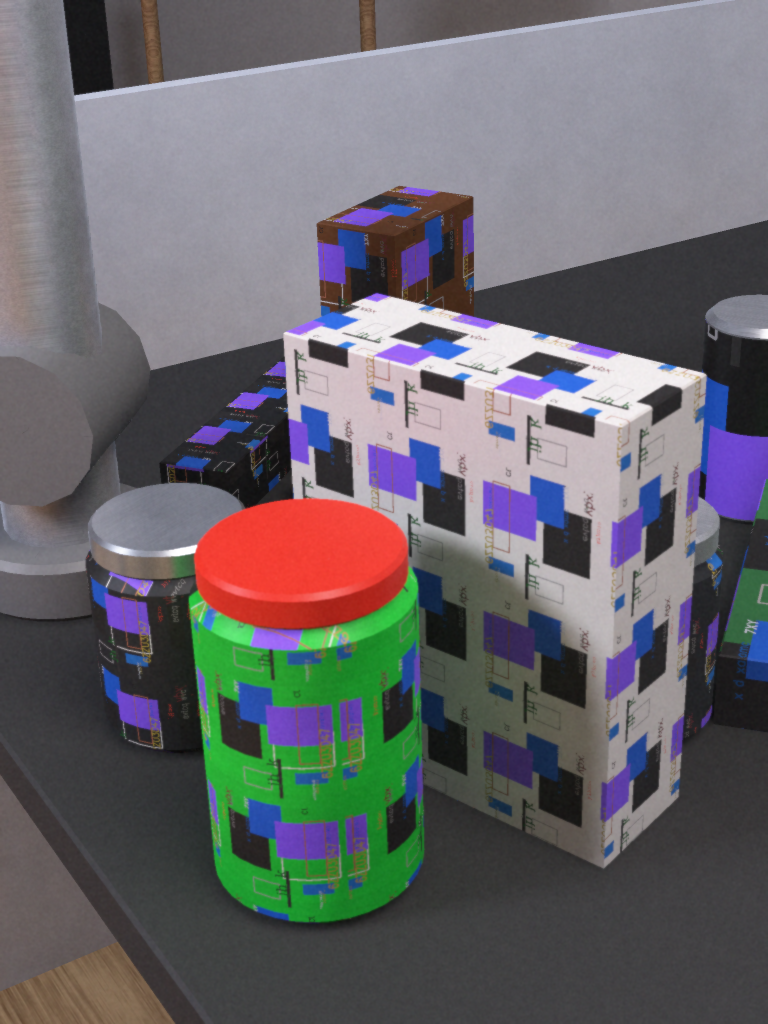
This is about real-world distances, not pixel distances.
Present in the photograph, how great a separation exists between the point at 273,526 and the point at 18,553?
0.284m

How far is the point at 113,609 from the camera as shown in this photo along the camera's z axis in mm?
708

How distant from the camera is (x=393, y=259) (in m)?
0.931

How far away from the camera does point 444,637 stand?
668mm

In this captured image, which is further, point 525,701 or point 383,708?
point 525,701

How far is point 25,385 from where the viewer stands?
31.37 inches

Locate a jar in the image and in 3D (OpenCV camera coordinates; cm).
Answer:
[150, 609], at (-10.4, 4.3, 70.0)

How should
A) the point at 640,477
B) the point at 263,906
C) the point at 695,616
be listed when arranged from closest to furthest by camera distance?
the point at 640,477, the point at 263,906, the point at 695,616

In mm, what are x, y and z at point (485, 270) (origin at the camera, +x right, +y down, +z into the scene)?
(94, -223, 1457)

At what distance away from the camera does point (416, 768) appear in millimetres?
629

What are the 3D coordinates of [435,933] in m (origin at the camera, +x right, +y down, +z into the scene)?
(0.020, 0.168, 0.627)

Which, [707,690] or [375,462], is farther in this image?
[707,690]

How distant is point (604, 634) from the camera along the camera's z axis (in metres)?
0.609

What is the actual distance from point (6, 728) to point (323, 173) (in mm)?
696

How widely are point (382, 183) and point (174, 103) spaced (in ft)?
0.692

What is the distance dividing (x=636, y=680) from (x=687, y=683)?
0.091 meters

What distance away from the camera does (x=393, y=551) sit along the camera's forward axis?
592 millimetres

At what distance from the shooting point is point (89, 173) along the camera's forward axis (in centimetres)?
121.4
